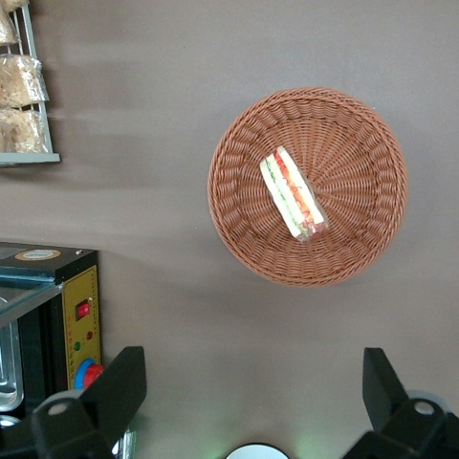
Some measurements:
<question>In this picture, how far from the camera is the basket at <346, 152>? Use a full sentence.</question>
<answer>From the viewpoint of this photo, the basket at <346, 152> is 57.2 cm away.</answer>
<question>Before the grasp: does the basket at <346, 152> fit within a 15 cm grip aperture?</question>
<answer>nope</answer>
